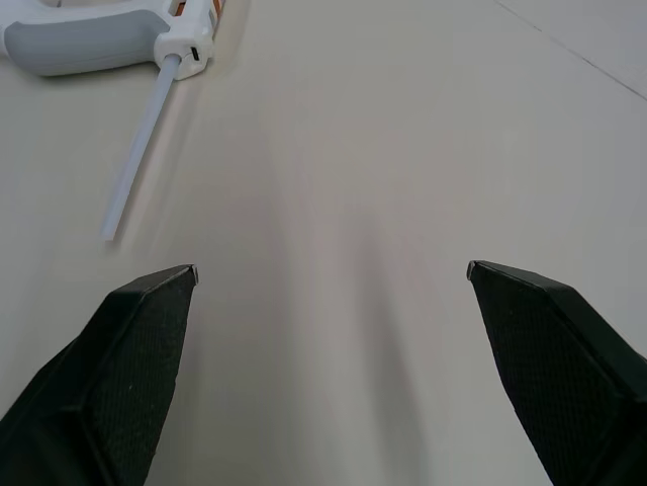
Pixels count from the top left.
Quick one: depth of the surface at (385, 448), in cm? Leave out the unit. 13.2
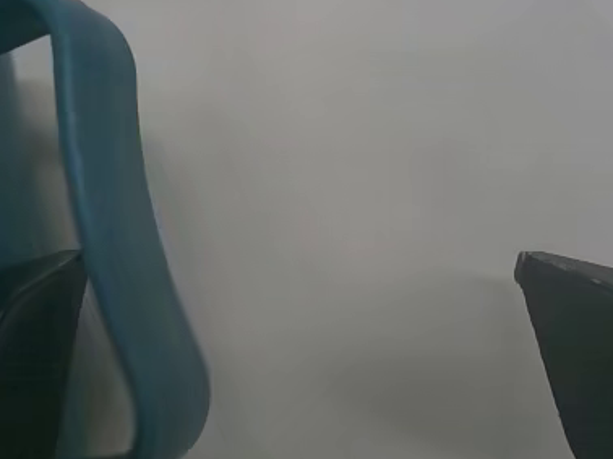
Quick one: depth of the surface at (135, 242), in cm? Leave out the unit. 8.8
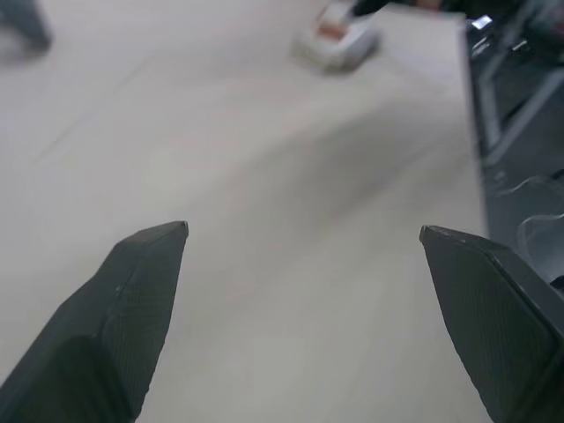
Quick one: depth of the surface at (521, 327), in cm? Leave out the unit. 6.2
